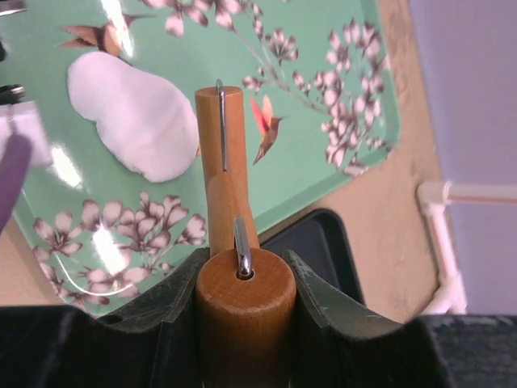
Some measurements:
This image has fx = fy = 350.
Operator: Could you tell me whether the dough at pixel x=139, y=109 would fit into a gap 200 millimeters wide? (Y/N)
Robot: Y
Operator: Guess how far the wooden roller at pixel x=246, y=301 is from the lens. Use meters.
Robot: 0.094 meters.
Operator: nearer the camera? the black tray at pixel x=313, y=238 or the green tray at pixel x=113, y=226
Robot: The green tray is nearer.
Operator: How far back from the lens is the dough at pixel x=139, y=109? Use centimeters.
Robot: Around 29.1 centimeters.
